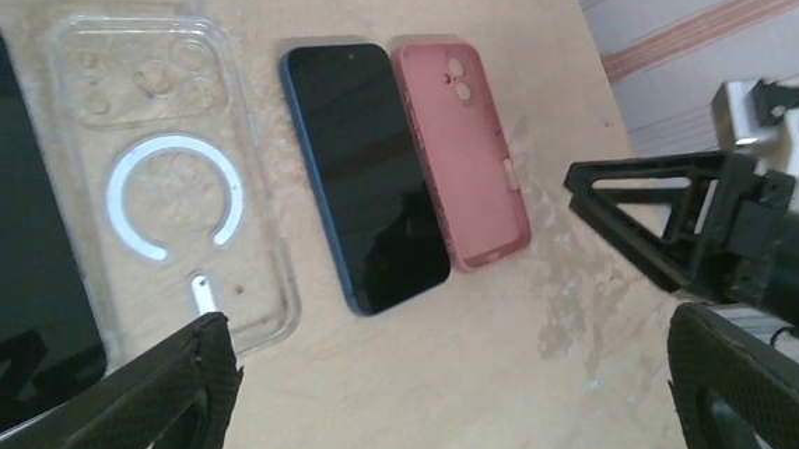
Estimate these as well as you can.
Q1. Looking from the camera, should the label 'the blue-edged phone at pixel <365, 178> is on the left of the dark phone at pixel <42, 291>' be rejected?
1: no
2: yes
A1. 2

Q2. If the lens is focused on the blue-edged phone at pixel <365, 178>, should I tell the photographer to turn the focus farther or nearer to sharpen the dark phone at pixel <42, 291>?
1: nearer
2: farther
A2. 1

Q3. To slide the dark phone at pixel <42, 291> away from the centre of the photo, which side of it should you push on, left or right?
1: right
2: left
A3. 1

